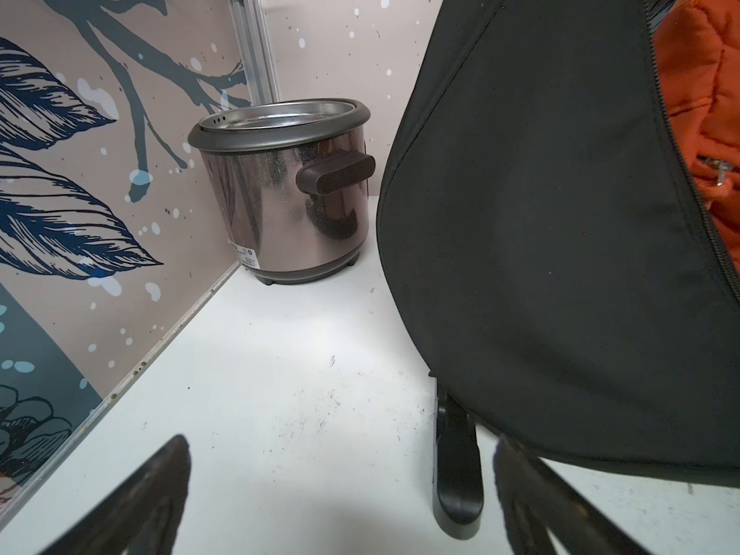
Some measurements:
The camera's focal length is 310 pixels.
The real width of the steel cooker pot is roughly 0.161 metres.
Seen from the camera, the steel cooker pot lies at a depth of 0.297 metres.
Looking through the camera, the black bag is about 0.173 metres away.
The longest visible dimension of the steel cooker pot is 0.241 metres.
